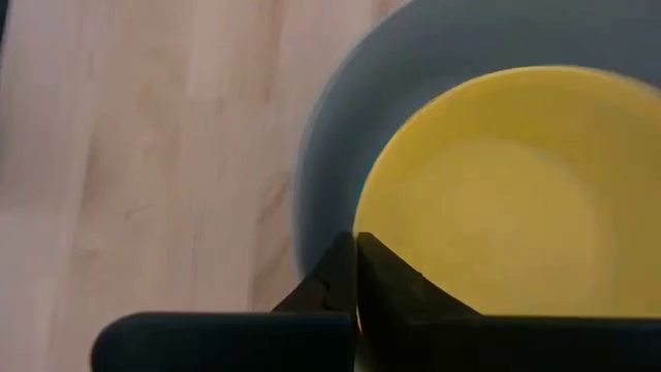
[request] i need the depth for the point at column 475, row 177
(1) 14.4 inches (2) 8.5 inches (3) 3.0 inches (4) 5.0 inches
[reply] 4
[request] Report the depth value at the point at column 512, row 126.
(1) 2.2 inches (2) 4.9 inches
[reply] 2
[request] Of the point at column 119, row 24 and the yellow bowl @ column 496, row 196, which has the smaller depth?
(1) the yellow bowl @ column 496, row 196 (2) the point at column 119, row 24
[reply] 1
